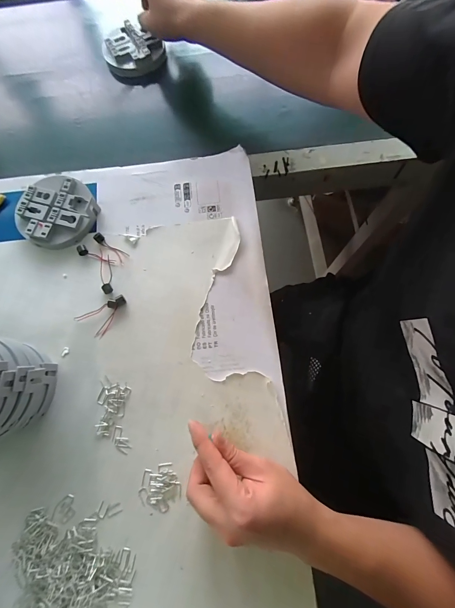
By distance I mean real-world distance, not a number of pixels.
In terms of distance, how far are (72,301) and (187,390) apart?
0.611 feet

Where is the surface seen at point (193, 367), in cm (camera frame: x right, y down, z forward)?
(-4.1, 7.6, 35.0)

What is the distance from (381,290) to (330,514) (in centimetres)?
26.7

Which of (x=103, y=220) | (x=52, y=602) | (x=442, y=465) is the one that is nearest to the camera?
(x=442, y=465)

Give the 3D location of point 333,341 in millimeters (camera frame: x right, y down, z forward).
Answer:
(148, 53, 406)

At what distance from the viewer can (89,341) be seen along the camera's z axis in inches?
14.15

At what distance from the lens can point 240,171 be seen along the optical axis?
1.351 ft

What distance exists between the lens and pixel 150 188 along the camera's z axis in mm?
414

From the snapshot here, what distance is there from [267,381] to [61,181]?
382 millimetres

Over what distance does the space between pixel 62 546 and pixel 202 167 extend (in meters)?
0.477

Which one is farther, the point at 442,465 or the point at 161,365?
the point at 161,365

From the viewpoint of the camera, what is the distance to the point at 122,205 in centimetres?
41.0

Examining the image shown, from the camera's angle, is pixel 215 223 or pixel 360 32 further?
pixel 215 223

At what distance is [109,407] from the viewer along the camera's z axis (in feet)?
1.108

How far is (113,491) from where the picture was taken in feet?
1.038

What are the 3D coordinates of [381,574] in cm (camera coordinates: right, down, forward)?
(13.9, 24.4, 26.3)

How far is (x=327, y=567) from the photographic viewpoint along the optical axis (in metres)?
0.265

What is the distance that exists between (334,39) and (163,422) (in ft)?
1.485

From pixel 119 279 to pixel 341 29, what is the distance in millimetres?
366

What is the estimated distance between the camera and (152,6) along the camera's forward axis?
406 millimetres

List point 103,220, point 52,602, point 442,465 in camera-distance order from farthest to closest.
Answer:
point 103,220, point 52,602, point 442,465

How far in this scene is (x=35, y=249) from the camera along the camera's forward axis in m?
0.394
